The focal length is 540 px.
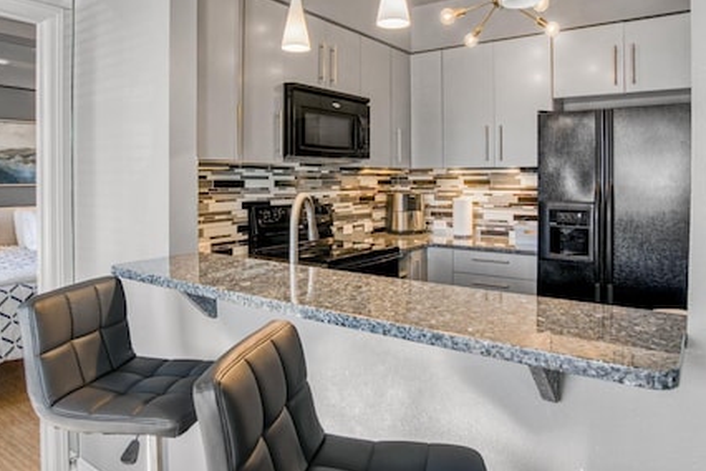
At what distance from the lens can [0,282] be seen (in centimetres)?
316

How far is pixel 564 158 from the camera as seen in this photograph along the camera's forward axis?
3.08 meters

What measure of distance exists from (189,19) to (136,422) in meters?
1.47

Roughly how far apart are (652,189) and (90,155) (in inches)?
109

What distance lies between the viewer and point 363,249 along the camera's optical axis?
3.20m

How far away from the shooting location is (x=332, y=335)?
1571 mm

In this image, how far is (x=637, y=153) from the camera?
2.85 metres

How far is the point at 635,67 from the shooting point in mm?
3175

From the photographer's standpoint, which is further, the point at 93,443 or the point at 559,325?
the point at 93,443

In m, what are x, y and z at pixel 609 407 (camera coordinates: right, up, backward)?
(0.52, -0.35, -1.12)

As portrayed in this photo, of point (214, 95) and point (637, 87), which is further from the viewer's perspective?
point (637, 87)

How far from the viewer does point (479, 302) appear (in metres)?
1.26

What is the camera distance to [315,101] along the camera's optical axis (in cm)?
298

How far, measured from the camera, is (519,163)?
3604 mm

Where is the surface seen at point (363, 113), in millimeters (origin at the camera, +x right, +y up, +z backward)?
(70, 791, -3430)

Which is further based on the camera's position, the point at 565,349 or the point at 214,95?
the point at 214,95

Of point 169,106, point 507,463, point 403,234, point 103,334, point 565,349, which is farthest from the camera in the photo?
point 403,234

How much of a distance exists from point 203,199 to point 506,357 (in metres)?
2.07

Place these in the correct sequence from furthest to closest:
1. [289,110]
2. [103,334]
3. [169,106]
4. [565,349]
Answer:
[289,110] > [169,106] > [103,334] > [565,349]

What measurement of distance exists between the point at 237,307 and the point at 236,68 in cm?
126

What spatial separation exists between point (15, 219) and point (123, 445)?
119cm

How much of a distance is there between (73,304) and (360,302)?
788mm

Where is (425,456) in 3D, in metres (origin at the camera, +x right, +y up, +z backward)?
(0.15, -0.44, -1.13)
